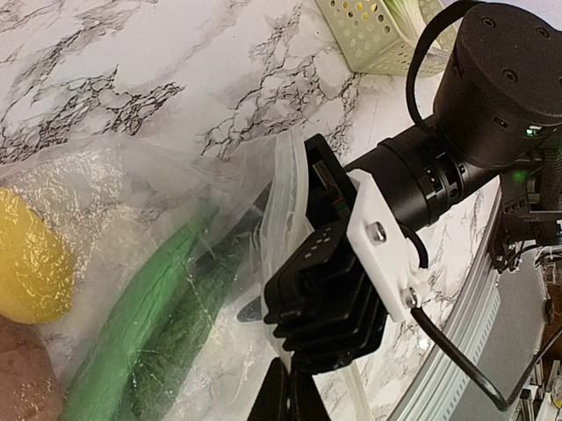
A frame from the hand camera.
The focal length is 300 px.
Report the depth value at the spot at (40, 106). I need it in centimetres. Maybe 15.1 centimetres.
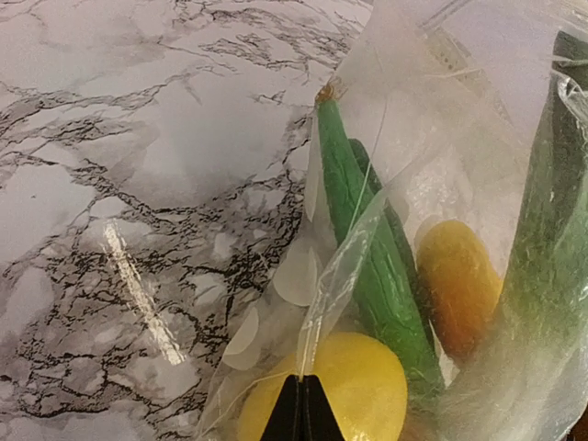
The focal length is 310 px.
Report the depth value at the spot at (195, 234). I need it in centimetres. Maybe 14.8 centimetres.
